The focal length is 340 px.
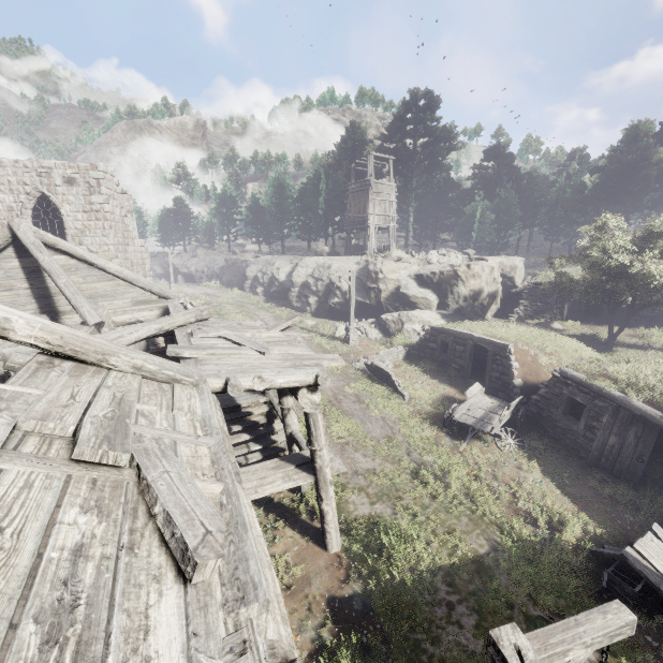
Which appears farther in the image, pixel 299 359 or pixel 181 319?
pixel 181 319

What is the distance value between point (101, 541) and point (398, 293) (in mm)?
23779

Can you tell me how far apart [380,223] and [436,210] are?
49.7 ft

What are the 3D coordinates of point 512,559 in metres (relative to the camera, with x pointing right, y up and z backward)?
(4.51, -5.68, -8.53)

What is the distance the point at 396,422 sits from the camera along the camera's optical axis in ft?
46.2

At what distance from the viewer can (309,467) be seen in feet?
27.6

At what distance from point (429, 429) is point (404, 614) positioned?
712 centimetres

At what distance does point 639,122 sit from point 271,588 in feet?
134

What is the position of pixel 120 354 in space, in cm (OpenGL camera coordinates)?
(-323, -35, -531)

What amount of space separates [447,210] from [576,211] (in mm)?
13968

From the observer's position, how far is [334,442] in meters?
12.7

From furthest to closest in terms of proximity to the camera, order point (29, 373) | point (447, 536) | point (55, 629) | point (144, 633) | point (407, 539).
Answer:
point (447, 536)
point (407, 539)
point (29, 373)
point (144, 633)
point (55, 629)

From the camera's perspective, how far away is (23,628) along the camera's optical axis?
1844mm

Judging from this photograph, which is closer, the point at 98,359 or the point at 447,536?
the point at 98,359

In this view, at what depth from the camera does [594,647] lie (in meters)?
3.14

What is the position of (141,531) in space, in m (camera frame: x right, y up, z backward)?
(-1.51, -1.59, -2.75)

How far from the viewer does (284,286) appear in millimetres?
34659

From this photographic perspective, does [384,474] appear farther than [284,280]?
No

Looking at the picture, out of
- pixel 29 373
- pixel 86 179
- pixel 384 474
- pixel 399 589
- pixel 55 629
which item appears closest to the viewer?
pixel 55 629

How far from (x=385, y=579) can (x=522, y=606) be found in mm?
3000

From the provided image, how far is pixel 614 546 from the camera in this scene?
30.0ft

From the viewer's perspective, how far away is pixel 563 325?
77.1ft

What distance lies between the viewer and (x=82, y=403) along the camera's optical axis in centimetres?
380
